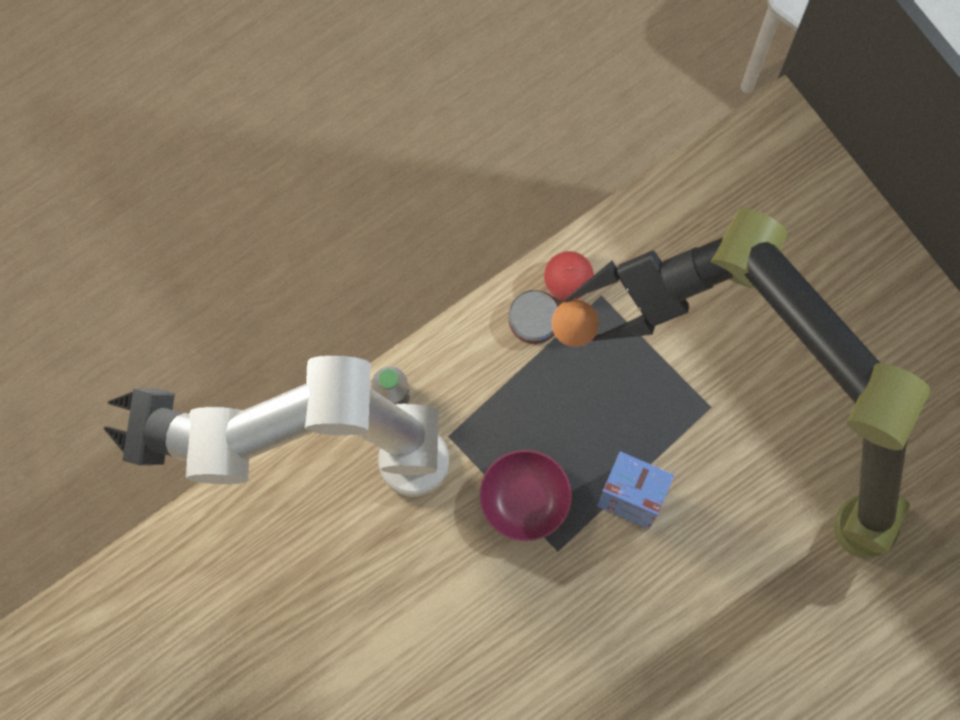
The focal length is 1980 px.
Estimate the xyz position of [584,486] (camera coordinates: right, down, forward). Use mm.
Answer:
(168, 203, 3167)

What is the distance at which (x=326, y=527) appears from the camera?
3.154 metres

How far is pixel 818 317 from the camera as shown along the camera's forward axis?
8.410ft

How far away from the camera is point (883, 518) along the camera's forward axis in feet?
9.630

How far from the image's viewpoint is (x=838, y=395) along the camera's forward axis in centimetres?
320.0

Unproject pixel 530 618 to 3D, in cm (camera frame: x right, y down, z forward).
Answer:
(8.0, 40.8, 312.0)

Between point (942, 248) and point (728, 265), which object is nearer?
point (728, 265)

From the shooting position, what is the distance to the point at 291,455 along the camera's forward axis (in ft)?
10.434

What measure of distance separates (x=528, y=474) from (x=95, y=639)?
733 millimetres

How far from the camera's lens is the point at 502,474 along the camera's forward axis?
10.363 ft

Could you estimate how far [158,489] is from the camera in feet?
13.160

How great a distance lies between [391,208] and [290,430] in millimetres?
1521

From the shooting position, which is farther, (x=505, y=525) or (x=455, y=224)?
(x=455, y=224)

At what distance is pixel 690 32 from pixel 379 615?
1.681 meters

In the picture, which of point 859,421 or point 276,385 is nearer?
point 859,421

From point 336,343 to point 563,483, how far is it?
1058 mm

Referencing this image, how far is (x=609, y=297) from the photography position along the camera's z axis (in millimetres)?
3238
